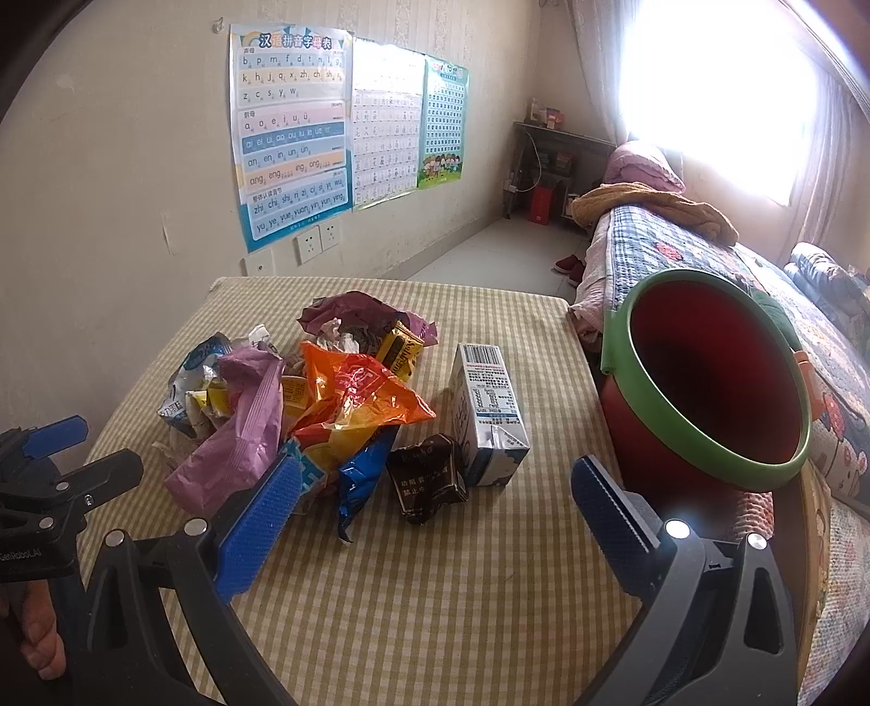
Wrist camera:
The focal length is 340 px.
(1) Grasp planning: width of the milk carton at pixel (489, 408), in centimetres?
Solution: Maybe 5.4 cm.
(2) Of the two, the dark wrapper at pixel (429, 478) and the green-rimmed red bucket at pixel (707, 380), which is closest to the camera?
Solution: The dark wrapper, by the look of it.
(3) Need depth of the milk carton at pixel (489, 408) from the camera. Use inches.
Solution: Close to 9.3 in.
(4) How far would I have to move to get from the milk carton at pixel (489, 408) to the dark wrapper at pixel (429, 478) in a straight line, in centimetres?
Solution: I get 6.6 cm.
